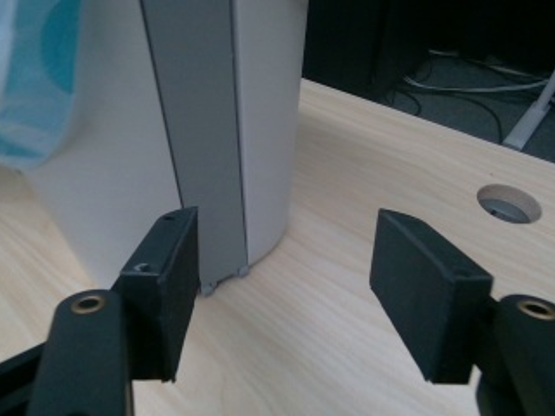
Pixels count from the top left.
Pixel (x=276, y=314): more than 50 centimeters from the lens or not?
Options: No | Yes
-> No
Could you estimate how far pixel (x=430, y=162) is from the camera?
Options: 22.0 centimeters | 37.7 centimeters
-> 37.7 centimeters
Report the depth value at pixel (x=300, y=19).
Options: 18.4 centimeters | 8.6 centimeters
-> 18.4 centimeters
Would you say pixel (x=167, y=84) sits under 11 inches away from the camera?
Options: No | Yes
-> Yes
